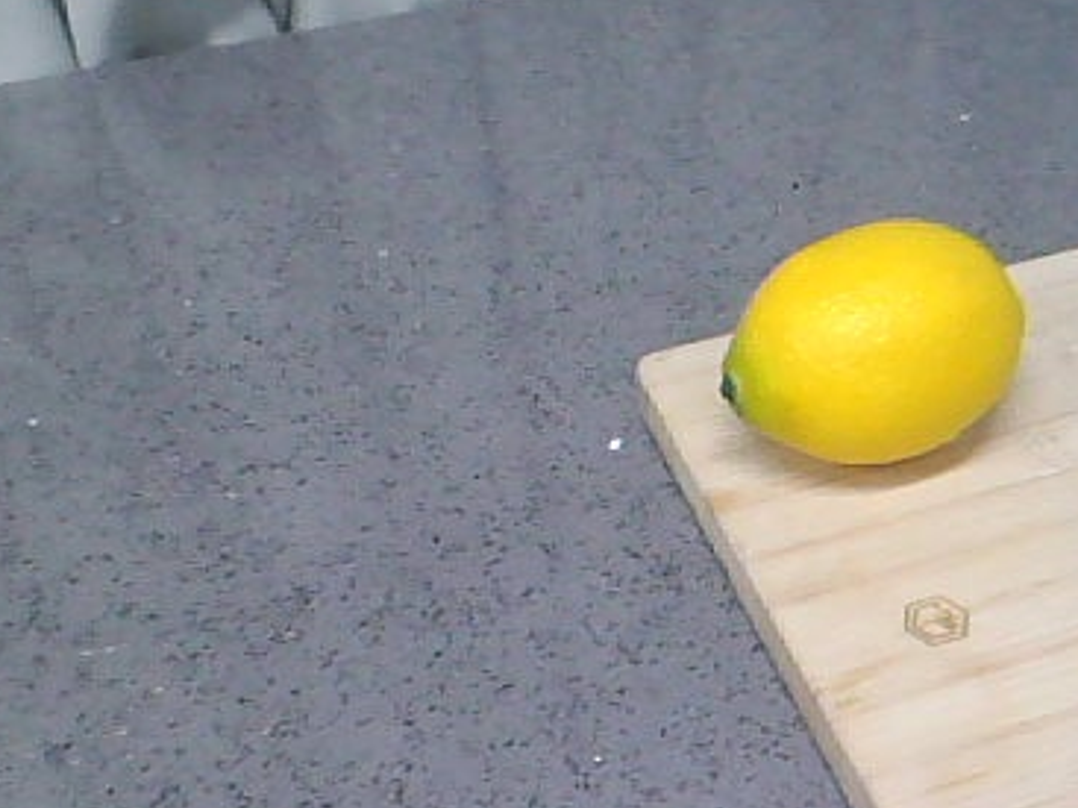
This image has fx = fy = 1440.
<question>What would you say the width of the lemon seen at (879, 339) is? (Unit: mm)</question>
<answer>about 75 millimetres</answer>
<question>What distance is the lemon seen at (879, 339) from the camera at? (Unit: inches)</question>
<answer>about 15.1 inches</answer>
